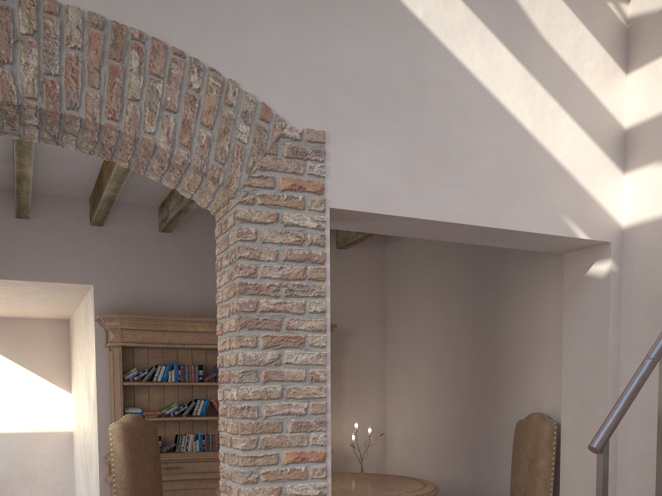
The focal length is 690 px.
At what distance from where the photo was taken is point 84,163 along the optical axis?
4974 mm

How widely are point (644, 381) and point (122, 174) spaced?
3.30 meters

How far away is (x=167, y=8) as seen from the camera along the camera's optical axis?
3276 mm

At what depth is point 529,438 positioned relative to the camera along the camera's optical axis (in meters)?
4.41

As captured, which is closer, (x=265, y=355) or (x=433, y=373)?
(x=265, y=355)

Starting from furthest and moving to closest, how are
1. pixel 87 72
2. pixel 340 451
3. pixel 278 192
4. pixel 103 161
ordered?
pixel 340 451, pixel 103 161, pixel 278 192, pixel 87 72

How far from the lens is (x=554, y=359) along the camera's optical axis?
453cm

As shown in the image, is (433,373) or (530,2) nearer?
(530,2)

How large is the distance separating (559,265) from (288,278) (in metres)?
2.18

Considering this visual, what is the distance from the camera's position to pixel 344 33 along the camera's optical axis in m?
3.62

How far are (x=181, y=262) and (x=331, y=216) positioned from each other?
2782 mm

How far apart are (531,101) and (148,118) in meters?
2.05

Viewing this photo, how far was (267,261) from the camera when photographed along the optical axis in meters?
3.23

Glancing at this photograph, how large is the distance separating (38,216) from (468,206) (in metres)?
3.52

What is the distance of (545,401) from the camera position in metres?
4.55

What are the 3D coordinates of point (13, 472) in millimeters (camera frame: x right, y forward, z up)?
(-3689, 7705, -2520)

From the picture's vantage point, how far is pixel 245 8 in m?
3.43

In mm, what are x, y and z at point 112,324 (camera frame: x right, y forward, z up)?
(-1685, 5413, -583)

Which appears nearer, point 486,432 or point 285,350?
point 285,350

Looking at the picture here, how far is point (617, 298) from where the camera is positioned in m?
4.10

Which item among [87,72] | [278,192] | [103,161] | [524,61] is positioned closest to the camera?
[87,72]

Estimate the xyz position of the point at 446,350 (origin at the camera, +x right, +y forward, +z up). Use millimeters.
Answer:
(955, 5721, -828)

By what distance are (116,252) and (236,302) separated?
2978 millimetres
